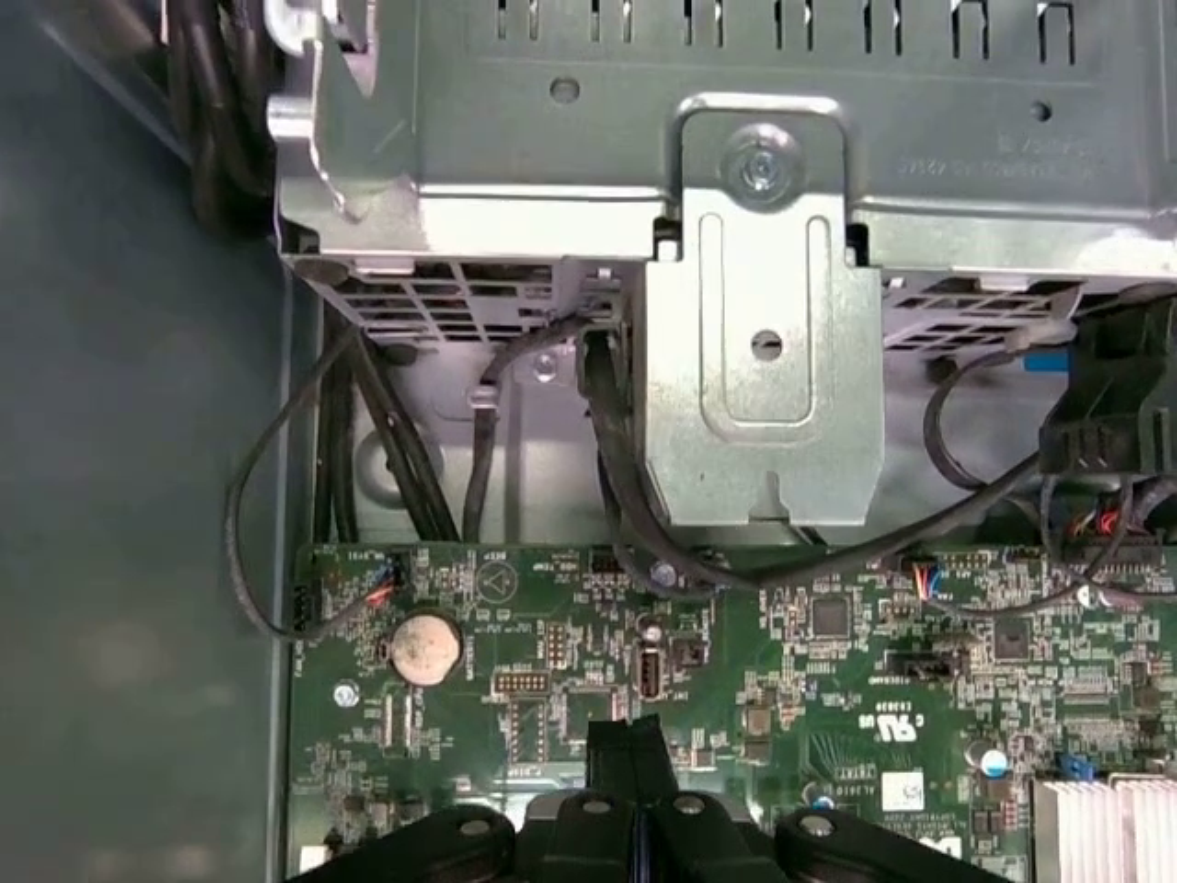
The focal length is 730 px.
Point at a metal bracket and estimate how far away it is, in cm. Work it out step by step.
Pixel: (762, 322)
Edges: (760, 102), (760, 516)
Size in the image = 516 - 102 = 414 px
Physical size ≈ 8.4 cm
Distance from the camera = focal length * physical size / size in the image = 730 * 8.4 / 414 = 14.8 cm
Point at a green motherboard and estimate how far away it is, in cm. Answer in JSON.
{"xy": [839, 694], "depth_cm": 22.3}
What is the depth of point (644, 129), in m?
0.147
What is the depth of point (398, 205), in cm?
14.4
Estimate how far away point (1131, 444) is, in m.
0.158
